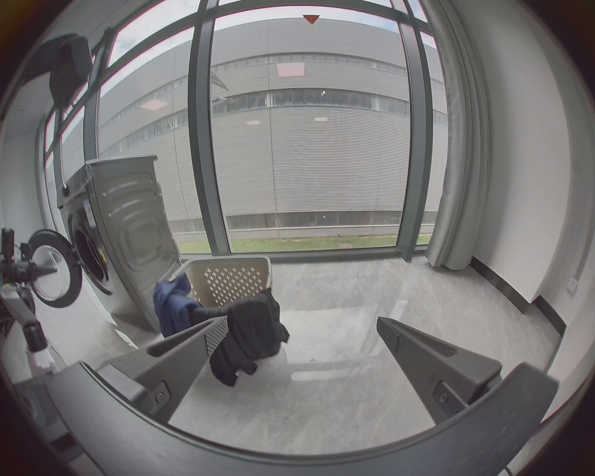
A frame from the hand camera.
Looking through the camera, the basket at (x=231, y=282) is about 68.0 cm away.
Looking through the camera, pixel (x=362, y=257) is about 124.4 cm away.
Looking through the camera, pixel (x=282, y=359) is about 56.3 cm away.
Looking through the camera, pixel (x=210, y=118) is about 86.4 cm away.
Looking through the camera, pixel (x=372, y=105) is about 84.6 cm away.
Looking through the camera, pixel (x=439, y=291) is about 81.5 cm away.
